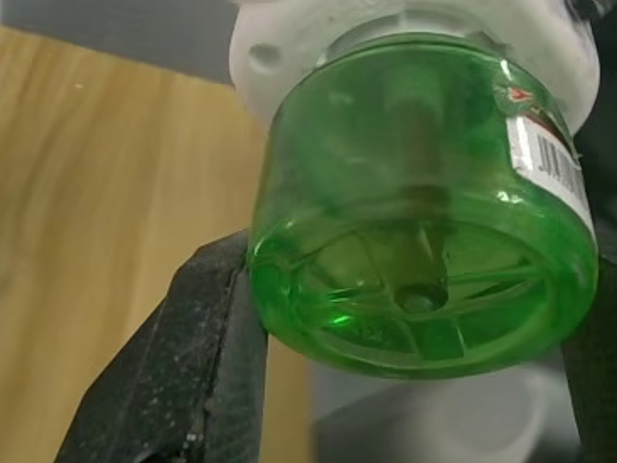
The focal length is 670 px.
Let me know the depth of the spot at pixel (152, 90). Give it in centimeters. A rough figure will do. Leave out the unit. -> 55
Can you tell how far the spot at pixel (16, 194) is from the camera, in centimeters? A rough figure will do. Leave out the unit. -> 43
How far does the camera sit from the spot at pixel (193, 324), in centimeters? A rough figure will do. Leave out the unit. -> 7
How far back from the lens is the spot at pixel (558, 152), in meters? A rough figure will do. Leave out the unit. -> 0.08
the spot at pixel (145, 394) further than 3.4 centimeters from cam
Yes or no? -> yes
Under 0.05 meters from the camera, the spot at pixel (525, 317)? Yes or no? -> no
